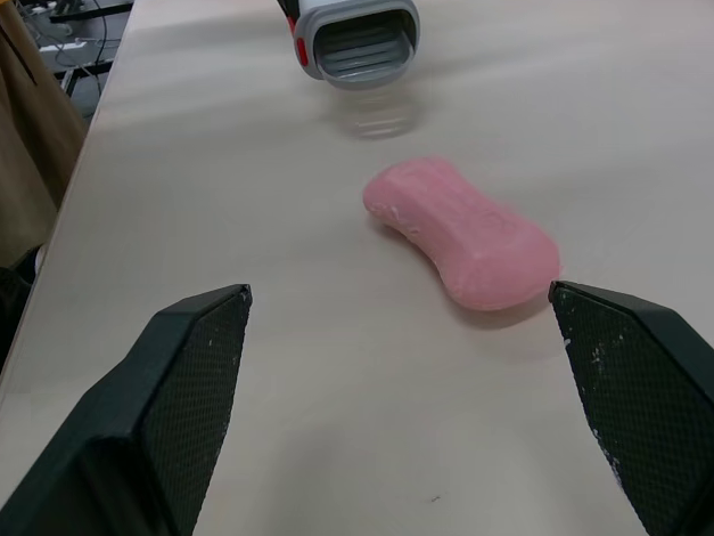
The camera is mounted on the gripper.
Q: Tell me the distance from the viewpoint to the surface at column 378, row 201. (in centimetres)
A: 19.5 cm
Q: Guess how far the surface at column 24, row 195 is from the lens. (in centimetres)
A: 60.3 cm
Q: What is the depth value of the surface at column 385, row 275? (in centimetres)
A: 18.6 cm
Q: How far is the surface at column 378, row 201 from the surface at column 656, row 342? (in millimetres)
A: 139 mm
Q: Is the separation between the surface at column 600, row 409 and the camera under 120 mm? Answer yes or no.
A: yes
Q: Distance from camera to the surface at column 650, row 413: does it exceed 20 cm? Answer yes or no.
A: no
